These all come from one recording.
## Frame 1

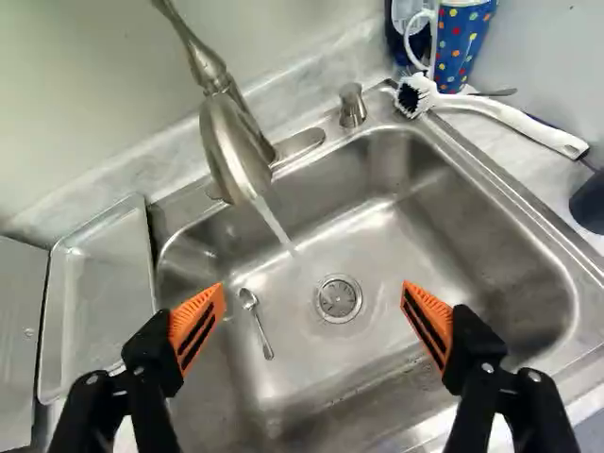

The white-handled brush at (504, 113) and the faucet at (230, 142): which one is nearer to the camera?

faucet

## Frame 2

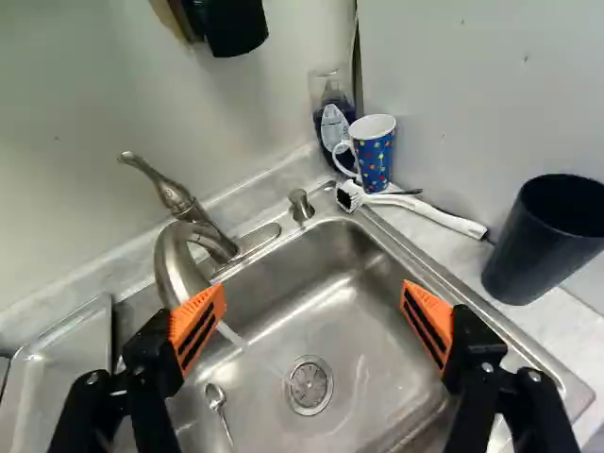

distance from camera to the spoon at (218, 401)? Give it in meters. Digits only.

0.502

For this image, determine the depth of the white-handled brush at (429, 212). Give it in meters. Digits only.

0.426

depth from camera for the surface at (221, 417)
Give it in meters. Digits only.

0.491

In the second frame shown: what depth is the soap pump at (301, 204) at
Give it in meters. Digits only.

0.494

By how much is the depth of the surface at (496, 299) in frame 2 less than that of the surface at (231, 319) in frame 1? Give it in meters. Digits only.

0.207

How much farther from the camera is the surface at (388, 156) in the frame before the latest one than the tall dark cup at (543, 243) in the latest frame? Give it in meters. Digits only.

0.242

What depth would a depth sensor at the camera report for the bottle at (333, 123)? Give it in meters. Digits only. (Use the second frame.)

0.462

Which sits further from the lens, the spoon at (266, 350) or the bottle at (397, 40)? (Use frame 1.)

spoon

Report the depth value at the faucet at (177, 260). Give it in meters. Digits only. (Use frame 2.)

0.242

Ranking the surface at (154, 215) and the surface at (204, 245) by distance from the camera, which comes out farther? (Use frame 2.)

surface at (154, 215)

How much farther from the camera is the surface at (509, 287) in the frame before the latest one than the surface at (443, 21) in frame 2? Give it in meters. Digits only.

0.078

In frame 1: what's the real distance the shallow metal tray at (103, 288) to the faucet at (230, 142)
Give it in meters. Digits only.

0.432

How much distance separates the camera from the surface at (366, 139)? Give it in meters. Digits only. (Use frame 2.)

0.409

